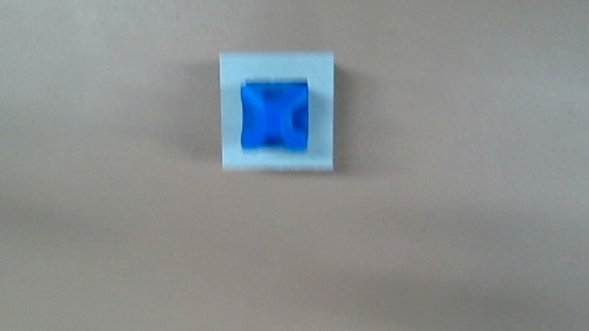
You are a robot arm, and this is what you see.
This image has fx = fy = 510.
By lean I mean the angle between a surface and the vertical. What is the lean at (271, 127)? around 82°
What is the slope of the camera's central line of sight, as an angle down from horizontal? around 83°
